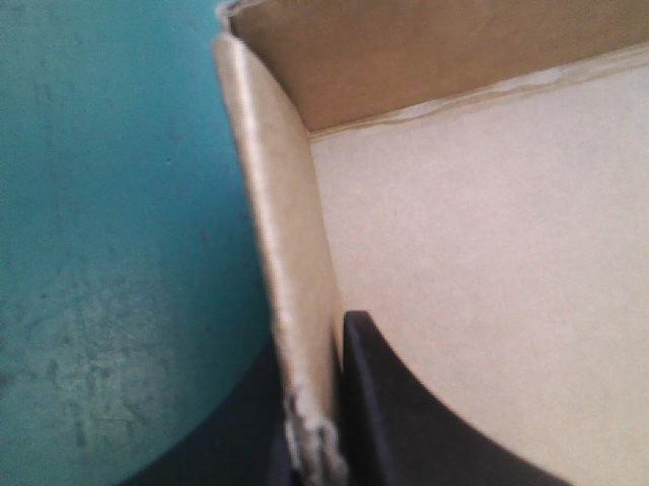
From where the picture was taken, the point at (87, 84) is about 0.18 metres away.
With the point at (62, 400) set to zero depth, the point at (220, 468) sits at -0.12 metres.
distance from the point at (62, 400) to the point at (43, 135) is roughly 0.10 metres
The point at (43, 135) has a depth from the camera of 0.18 metres.
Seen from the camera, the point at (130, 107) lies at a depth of 0.18 metres.
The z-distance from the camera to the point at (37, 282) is 0.18 metres.
